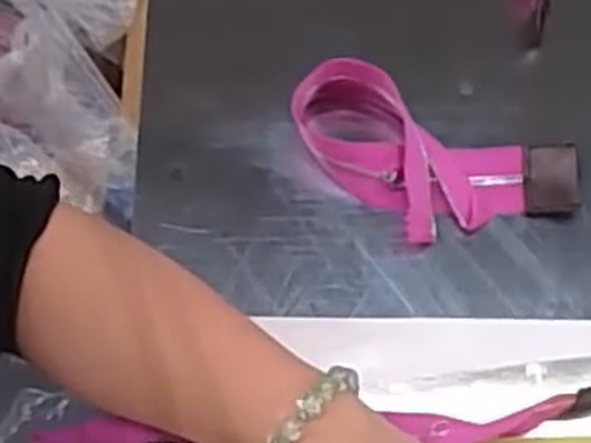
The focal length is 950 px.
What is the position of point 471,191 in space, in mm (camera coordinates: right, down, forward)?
(87, -15, 477)

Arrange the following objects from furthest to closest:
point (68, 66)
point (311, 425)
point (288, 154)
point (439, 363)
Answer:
1. point (68, 66)
2. point (288, 154)
3. point (439, 363)
4. point (311, 425)

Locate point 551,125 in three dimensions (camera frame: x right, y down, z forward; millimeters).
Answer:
(133, -50, 502)

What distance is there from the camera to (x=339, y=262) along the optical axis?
0.472m

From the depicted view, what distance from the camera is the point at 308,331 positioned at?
1.500 ft

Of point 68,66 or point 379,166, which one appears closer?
point 379,166

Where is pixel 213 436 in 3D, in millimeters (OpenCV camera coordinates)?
(-33, 87, 385)

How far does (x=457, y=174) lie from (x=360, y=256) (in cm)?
6.4

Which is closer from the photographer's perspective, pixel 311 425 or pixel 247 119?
pixel 311 425

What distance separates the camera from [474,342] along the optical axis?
44.9 centimetres

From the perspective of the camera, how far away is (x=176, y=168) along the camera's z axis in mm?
496

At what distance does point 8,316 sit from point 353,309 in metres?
0.164

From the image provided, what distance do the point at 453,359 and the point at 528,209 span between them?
86 mm

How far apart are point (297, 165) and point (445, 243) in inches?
3.39

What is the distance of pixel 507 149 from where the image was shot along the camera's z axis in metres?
0.479

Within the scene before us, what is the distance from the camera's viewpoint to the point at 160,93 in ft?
1.666

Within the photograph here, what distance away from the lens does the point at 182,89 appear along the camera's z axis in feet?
1.680

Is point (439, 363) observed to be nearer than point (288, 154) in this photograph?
Yes

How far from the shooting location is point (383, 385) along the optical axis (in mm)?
449

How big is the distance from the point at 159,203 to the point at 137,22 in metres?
0.286

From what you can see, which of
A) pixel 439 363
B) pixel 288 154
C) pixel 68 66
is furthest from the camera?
pixel 68 66

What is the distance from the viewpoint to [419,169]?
470mm
